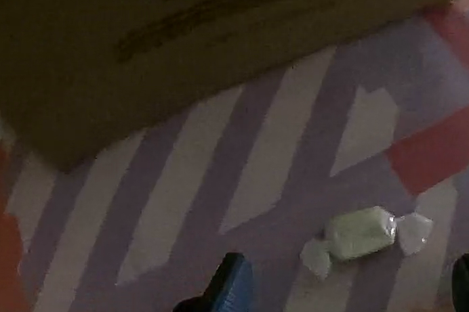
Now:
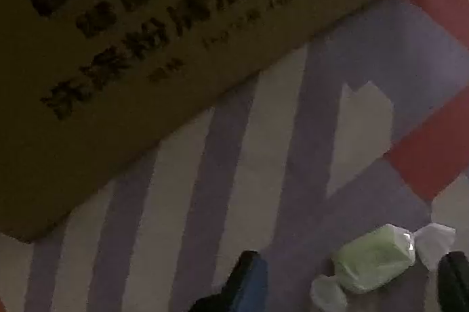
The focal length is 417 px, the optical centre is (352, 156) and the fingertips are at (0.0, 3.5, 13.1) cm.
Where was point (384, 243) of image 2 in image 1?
[371, 221]
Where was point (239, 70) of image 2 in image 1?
[273, 56]
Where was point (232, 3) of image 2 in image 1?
out of view
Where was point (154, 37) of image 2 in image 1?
[213, 12]
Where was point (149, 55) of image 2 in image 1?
[205, 26]
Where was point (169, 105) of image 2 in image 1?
[209, 73]
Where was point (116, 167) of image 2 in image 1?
[151, 118]
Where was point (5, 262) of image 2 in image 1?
[26, 185]
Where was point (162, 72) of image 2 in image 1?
[212, 43]
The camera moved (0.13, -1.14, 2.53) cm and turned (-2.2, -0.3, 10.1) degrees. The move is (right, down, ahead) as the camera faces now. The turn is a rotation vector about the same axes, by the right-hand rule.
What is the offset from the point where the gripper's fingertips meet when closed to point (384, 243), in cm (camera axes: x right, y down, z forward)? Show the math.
Same point in image 1: (371, 221)
Lens distortion: small
Without the rotation = (371, 221) rotated by (2.2, 0.3, -10.1) degrees = (383, 200)
Parallax in y = 200 − 243 = -43 px
Pixels from centre = 200 − 156 = 44 px
Depth = (focal length × move down − pixels from centre × move ahead) ÷ parallax = (417 × (-1.14) − 44 × 2.53) ÷ (-43) = (-475.38 − 111.32) ÷ (-43) = -586.7 ÷ (-43) = 13.6 cm
Right of the camera = (x − centre x) × depth ÷ focal length = (384 − 352) × 13.6 ÷ 417 = 1.0 cm
Down from the camera = (y − centre y) × depth ÷ focal length = (243 − 156) × 13.6 ÷ 417 = 2.8 cm
Offset = (right, down, depth) − fingertips = (1.0, 2.8, 13.6) − (0.0, 3.5, 13.1) = (1.0, -0.7, 0.5) cm
Is that point where the fingertips would close? maybe
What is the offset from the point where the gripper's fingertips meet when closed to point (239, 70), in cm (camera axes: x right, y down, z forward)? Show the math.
Same point in image 1: (273, 56)
Lens distortion: small
Without the rotation = (273, 56) rotated by (2.2, 0.3, -10.1) degrees = (257, 55)
Parallax in x = 257 − 239 = 18 px
Pixels from centre = 257 − 352 = -95 px
Depth = (focal length × move right − pixels from centre × move ahead) ÷ parallax = (417 × 0.13 − (-95) × 2.53) ÷ 18 = (54.21 − (-240.35)) ÷ 18 = 294.56 ÷ 18 = 16.4 cm
Right of the camera ≈ -4.6 cm
Down from the camera ≈ -3.5 cm
Offset = (right, down, depth) − fingertips = (-4.6, -3.5, 16.4) − (0.0, 3.5, 13.1) = (-4.6, -7.0, 3.3) cm
Is that point where the fingertips would close? no
